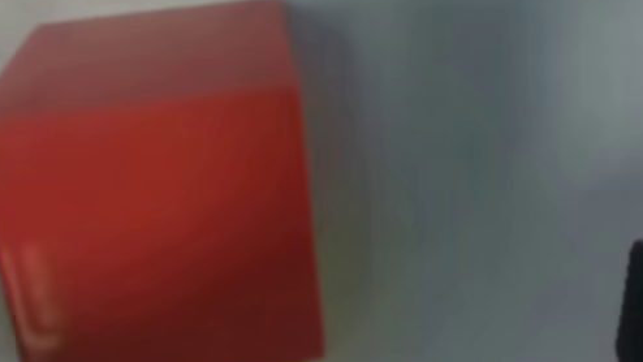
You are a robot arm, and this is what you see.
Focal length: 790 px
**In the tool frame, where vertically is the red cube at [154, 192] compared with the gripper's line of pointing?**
It's 20 mm up.

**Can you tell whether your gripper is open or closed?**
No, it isn't clear

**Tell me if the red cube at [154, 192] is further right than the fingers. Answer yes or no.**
no

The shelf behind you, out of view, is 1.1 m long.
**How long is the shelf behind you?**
The shelf behind me is 1.1 m long.

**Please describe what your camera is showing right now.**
A blurry close-up shows a red block on the left against a smooth grey surface, with part of a dark object at the right edge.

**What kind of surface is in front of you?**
A smooth, slightly shiny grey surface

